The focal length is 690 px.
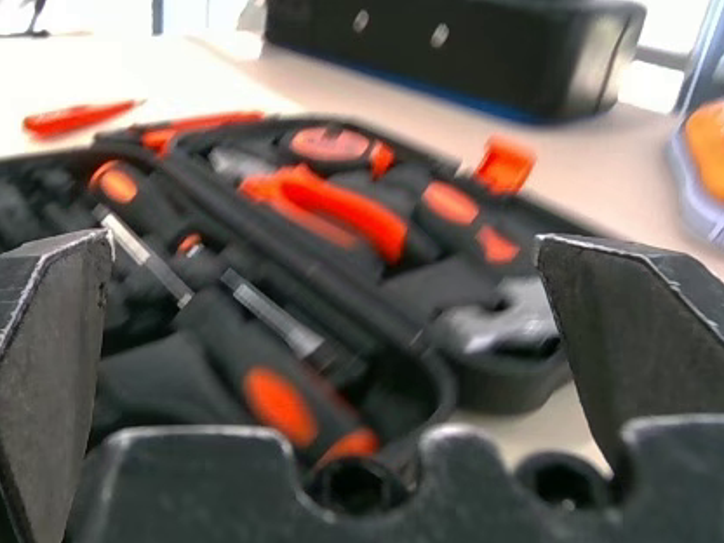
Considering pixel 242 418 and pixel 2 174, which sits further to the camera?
pixel 2 174

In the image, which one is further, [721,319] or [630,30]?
[630,30]

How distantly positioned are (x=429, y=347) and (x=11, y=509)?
0.186 meters

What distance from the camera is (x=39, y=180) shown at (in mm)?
318

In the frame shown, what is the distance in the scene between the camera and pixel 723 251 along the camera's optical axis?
0.414 metres

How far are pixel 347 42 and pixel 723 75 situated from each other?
46.0 centimetres

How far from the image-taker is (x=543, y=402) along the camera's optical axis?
261 millimetres

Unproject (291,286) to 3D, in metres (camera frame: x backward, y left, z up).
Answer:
(-0.270, 0.027, -0.005)

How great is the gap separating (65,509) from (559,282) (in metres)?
0.072

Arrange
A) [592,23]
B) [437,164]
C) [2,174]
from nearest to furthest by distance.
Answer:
[2,174], [437,164], [592,23]

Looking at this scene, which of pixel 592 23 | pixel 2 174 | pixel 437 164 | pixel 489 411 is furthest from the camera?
pixel 592 23

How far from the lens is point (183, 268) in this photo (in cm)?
26.6

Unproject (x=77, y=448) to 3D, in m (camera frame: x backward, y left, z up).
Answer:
(-0.082, 0.034, -0.021)

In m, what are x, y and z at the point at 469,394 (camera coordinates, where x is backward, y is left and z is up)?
(-0.243, -0.036, -0.041)

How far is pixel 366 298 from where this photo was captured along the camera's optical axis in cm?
26.2

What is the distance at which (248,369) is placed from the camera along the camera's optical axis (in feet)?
0.712

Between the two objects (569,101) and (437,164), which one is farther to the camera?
(569,101)

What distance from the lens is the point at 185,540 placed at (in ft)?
0.147

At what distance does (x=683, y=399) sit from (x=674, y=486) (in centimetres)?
2.7

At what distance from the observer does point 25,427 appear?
65 mm

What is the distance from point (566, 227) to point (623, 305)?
0.900 ft

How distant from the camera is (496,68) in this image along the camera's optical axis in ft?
1.941

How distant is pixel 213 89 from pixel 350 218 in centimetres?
31.1
